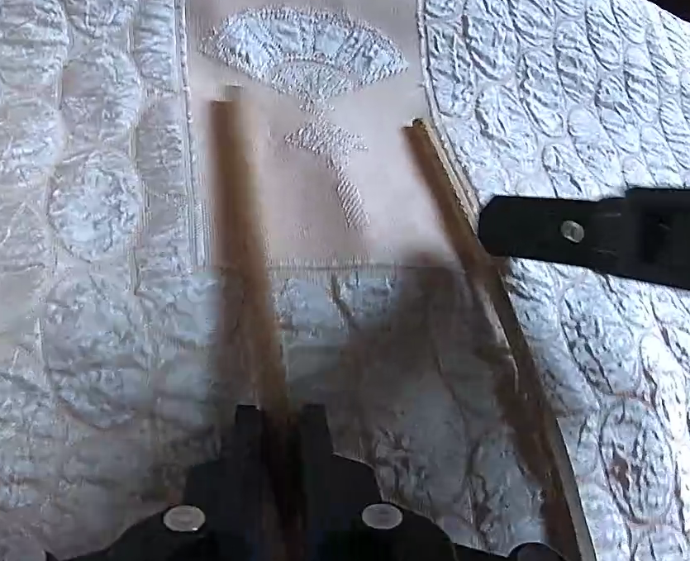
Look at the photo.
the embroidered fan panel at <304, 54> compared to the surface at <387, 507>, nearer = The surface at <387, 507>
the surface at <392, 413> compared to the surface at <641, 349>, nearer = The surface at <392, 413>
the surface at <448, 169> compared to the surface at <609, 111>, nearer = The surface at <448, 169>
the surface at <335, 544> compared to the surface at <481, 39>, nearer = The surface at <335, 544>
